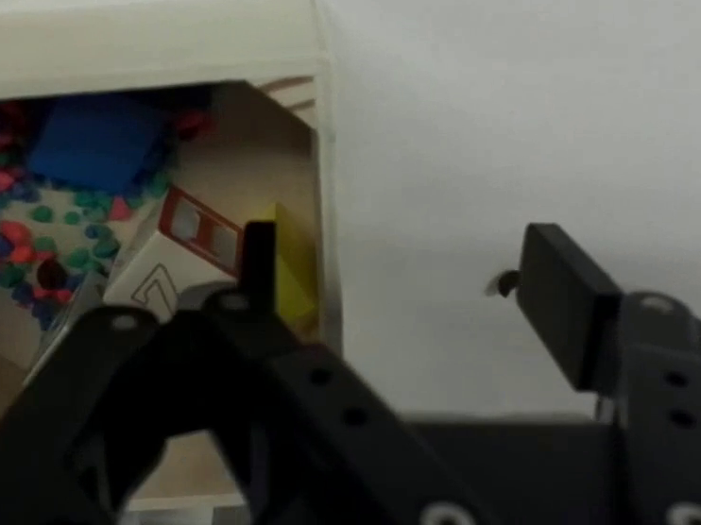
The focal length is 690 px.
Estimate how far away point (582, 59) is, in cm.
20.8
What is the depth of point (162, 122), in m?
0.200
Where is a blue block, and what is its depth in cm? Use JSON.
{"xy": [103, 131], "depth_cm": 19.7}
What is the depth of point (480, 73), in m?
0.210
